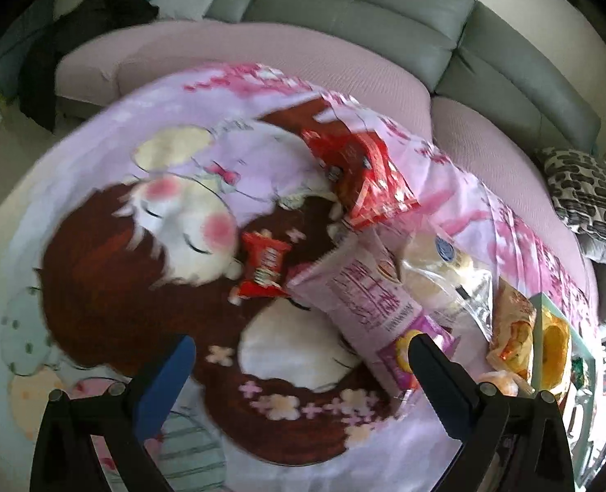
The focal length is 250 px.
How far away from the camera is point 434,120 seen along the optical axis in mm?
500

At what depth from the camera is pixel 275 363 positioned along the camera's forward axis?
0.409 ft

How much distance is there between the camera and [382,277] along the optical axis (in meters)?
0.12

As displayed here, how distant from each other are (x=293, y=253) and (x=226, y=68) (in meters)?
0.30

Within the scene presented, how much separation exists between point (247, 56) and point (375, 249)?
0.45 meters

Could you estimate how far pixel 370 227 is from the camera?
6.28 inches

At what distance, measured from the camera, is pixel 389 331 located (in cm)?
11.5

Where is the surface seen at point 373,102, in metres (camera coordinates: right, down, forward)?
(0.117, -0.242, 0.362)

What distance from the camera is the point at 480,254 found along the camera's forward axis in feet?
0.69

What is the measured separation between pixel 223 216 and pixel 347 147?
0.317 feet

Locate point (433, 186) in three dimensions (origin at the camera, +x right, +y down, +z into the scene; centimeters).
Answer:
(14.0, -6.7, 24.2)

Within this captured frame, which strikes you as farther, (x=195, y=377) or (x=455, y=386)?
(x=195, y=377)

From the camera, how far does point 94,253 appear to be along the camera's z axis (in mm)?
118

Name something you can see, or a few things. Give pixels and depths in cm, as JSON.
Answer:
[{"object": "small red candy", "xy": [262, 266], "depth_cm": 14.8}, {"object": "purple Swiss-roll pack", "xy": [366, 305], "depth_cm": 11.9}]

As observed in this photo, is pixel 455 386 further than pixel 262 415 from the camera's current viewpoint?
No

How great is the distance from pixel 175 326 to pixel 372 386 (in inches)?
4.64

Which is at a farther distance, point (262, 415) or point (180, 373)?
point (262, 415)

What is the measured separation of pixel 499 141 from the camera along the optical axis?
1.576ft
